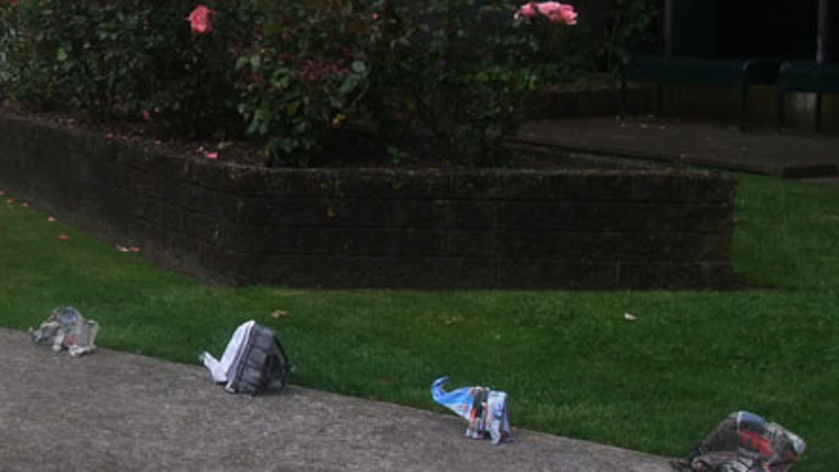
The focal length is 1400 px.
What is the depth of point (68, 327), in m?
5.699
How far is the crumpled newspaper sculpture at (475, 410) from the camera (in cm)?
466.0
